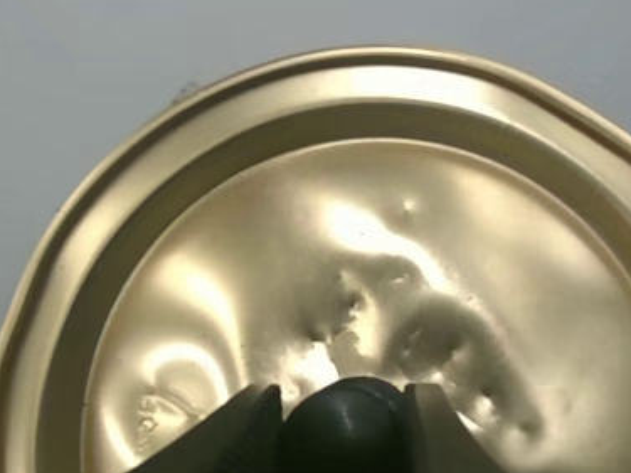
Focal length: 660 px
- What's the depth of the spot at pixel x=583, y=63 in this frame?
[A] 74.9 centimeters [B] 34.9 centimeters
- B
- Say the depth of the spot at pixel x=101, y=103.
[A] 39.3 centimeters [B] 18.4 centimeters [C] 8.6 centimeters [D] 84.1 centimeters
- A
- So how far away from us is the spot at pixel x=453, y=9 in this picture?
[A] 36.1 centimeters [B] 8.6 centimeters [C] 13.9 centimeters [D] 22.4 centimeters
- A
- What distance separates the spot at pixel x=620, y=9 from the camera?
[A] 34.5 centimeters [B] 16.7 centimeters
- A
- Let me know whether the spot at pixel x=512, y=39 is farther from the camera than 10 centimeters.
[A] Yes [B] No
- A
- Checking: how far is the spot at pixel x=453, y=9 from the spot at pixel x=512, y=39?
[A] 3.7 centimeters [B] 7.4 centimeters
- A
